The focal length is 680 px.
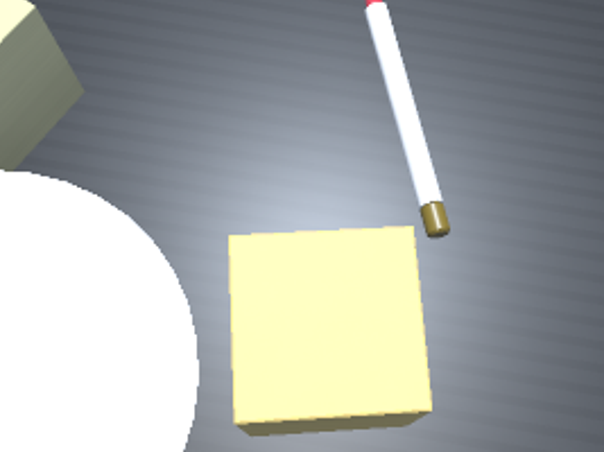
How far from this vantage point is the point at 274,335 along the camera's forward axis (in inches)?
7.75

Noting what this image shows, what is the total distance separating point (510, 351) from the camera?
0.250 metres

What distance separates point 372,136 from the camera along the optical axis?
0.283 m

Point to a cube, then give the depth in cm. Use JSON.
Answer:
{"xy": [326, 331], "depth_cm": 19.7}

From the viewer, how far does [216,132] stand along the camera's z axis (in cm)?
28.5

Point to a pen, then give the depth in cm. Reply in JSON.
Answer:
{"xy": [406, 114], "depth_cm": 27.6}

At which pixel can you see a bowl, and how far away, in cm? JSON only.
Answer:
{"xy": [7, 405], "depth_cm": 24.2}

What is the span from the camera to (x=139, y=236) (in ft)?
0.784

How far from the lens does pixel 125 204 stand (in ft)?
0.899

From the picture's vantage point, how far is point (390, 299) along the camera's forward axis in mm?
200

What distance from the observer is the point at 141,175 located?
27.8 centimetres
